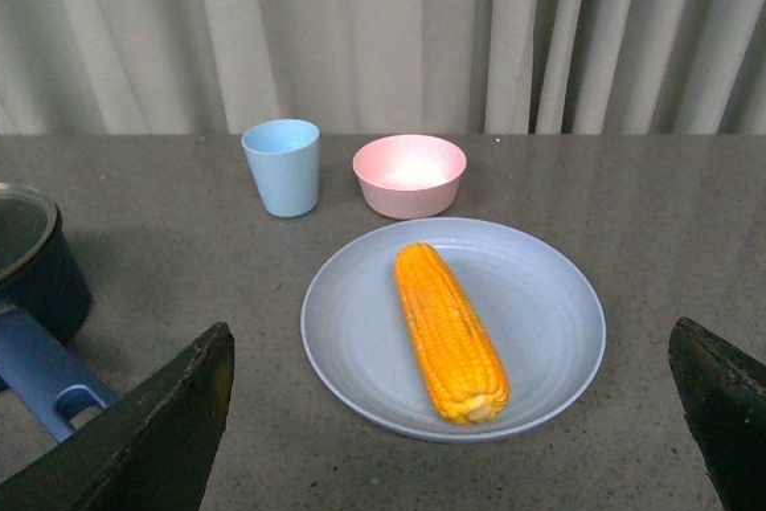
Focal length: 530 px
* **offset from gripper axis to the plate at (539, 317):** 9.7 centimeters to the right, 21.1 centimeters down.
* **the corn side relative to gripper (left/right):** Right.
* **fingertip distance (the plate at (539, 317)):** 34.1 centimeters.
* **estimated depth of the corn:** 36.2 centimeters.
